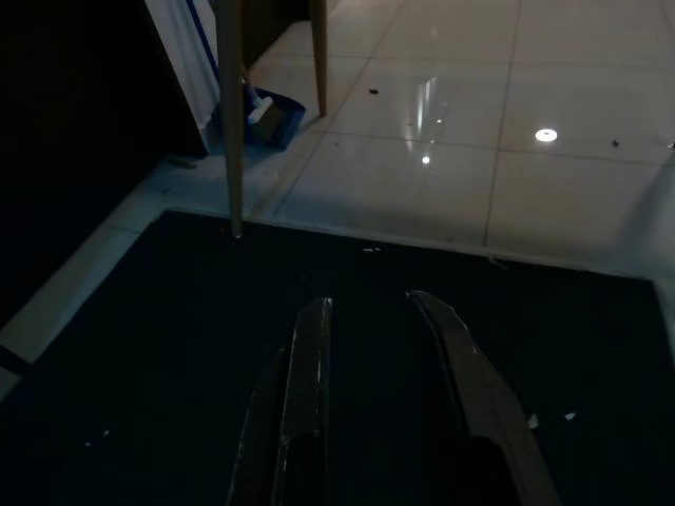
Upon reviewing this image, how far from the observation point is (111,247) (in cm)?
118.1

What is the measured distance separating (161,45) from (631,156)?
4.225ft

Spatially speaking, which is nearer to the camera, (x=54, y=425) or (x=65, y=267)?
(x=54, y=425)

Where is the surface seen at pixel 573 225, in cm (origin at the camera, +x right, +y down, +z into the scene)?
(55.2, -5.7, 101.9)

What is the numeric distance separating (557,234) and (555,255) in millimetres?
68

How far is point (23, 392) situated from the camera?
3.032ft

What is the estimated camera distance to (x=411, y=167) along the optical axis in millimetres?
1240

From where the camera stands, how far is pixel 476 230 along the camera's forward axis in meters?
1.05

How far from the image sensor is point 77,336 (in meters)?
1.00

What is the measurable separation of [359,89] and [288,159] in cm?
44.1

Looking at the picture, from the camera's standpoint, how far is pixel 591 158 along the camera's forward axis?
1163 millimetres

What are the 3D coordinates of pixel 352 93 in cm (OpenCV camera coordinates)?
(4.9, -56.1, 155.0)

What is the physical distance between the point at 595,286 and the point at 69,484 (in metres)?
1.10

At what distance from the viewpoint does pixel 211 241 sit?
45.05 inches

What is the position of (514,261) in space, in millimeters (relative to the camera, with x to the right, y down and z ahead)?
(392, 28, 969)

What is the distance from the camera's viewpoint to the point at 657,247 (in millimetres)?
949

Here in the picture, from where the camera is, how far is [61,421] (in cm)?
87.2

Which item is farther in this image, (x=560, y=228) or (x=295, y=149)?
(x=295, y=149)

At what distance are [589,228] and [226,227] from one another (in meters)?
0.91

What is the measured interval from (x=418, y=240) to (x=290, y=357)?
98.3cm

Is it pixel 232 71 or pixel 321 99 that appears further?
pixel 321 99
